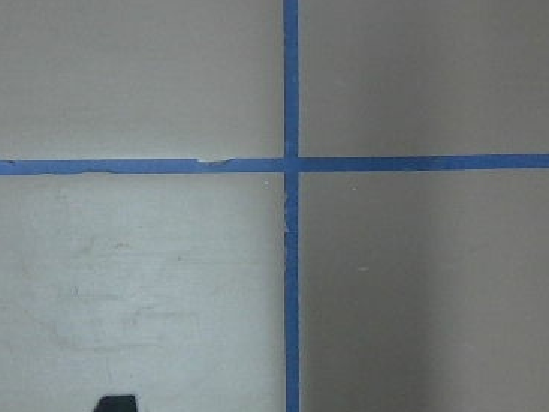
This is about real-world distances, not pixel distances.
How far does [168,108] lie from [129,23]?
0.06m

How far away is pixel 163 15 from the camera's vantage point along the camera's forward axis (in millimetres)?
467

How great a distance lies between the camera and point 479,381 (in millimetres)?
503

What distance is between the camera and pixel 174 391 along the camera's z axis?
1.649ft

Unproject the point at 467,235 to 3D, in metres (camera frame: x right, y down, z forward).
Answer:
(0.136, 0.021, 0.488)

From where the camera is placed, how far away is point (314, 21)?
468mm

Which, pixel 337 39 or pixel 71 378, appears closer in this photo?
pixel 337 39

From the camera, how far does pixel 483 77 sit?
1.553ft

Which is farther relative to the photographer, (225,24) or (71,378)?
(71,378)

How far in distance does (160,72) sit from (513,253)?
27.4 cm

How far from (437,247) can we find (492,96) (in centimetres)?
11.0

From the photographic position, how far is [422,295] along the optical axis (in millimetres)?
494

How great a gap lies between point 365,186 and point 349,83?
0.232 ft

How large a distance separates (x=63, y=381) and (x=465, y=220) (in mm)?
308

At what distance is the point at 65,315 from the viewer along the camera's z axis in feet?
1.62

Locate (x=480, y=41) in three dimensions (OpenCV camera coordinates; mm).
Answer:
(139, -110, 470)

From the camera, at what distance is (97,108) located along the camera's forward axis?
475mm

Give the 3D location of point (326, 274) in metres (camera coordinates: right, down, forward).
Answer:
(0.037, 0.049, 0.491)

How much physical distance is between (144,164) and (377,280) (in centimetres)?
18.1

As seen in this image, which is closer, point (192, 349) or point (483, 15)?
point (483, 15)

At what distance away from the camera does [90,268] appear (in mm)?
490
